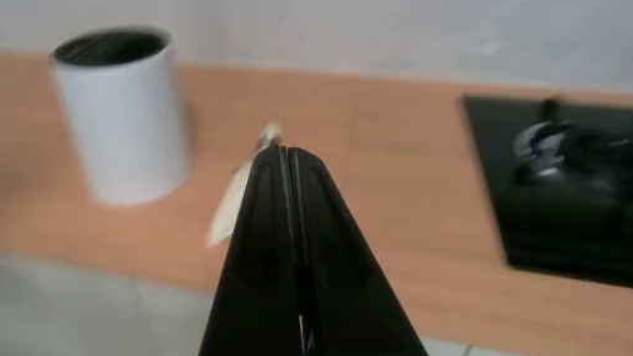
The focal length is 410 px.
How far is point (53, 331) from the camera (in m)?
0.650
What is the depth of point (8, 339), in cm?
74.9
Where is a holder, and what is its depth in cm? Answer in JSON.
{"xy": [122, 113], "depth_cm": 45.7}
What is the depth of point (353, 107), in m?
0.710
